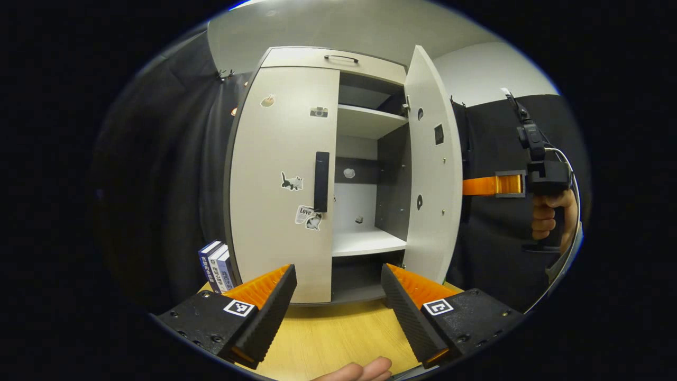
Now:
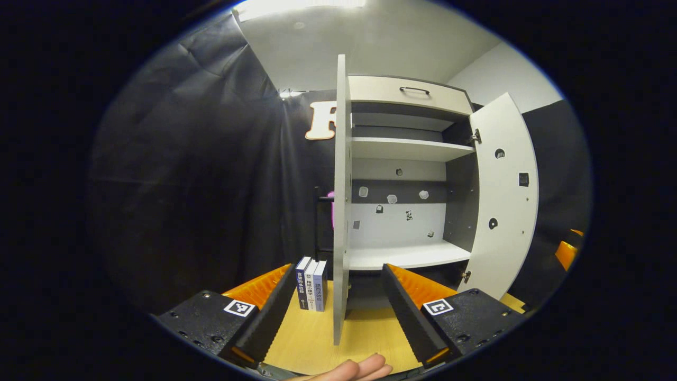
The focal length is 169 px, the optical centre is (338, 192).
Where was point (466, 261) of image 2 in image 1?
[402, 252]
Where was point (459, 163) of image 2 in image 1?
[392, 139]
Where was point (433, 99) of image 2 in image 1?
[362, 67]
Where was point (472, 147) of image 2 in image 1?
[404, 117]
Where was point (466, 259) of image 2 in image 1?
[401, 249]
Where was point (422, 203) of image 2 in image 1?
[350, 183]
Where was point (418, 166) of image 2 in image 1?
[343, 143]
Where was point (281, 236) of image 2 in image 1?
[200, 220]
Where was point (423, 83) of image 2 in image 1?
[355, 54]
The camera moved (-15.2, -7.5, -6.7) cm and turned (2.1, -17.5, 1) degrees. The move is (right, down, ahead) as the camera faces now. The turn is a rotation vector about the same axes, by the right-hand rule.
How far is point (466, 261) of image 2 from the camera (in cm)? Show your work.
Match in image 1: (402, 252)
Lens distortion: too large to triangulate
Estimated depth ≈ 45.1 cm
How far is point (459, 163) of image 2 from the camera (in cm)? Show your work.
Match in image 1: (392, 139)
Lens distortion: too large to triangulate
Estimated depth ≈ 57.1 cm
